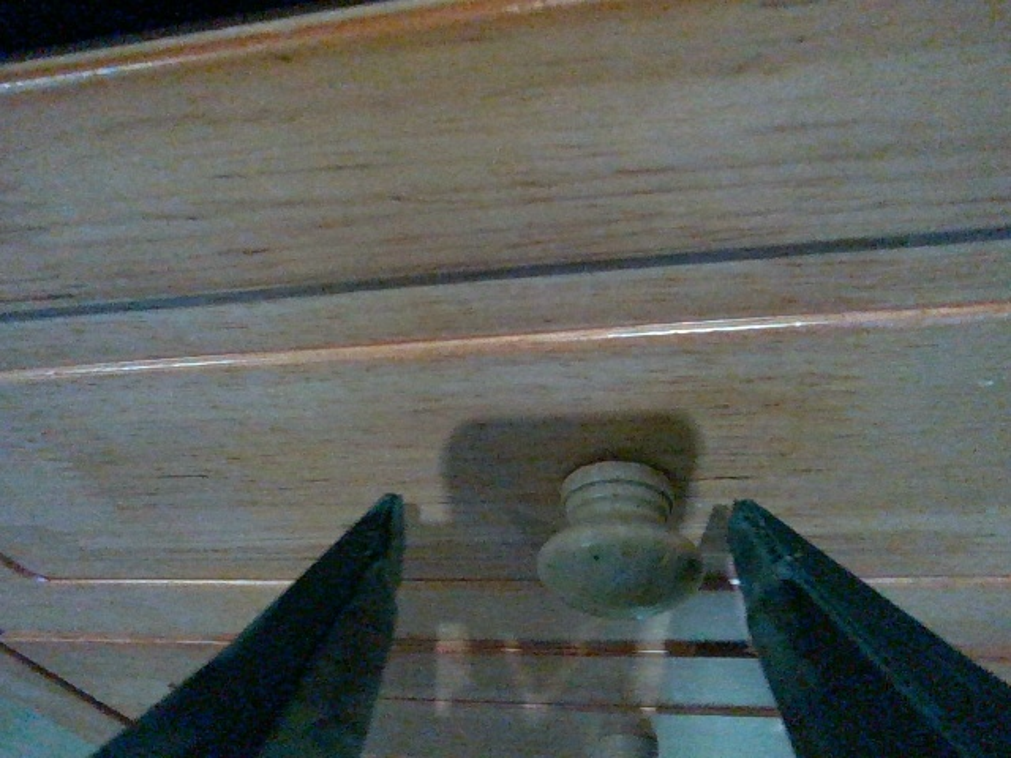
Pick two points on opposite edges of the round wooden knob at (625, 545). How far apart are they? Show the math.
Physical size: about 2.4 cm
Edge pixels: (604, 615), (650, 464)
Apparent size = sqrt((650 - 604)^2 + (615 - 464)^2) = 158 px
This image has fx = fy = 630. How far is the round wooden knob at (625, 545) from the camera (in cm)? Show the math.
Depth = focal length * physical size / apparent size = 630 * 2.4 / 158 = 9.6 cm
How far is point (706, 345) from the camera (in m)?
0.082
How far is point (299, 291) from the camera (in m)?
0.081
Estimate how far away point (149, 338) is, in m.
0.090
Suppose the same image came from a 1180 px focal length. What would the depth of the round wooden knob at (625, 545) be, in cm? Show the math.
Depth = focal length * physical size / apparent size = 1180 * 2.4 / 158 = 17.9 cm
